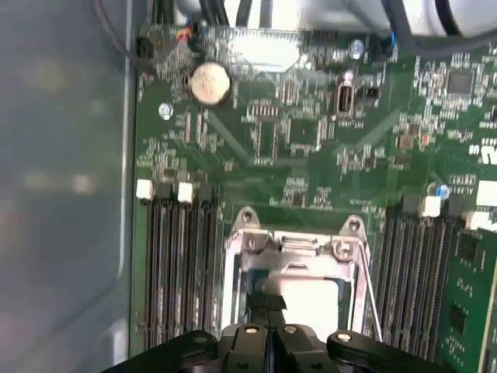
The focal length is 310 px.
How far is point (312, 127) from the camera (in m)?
0.159
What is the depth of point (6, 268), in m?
0.093
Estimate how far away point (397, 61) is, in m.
0.152
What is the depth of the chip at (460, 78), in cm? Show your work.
True size ~ 1.1 cm
Endpoints: (459, 94), (461, 70)
Size in pixels = sqrt((461 - 459)**2 + (94 - 70)**2) = 24 px
Depth = focal length * true size / size in pixels = 310 * 1.1 / 24 = 14.2 cm
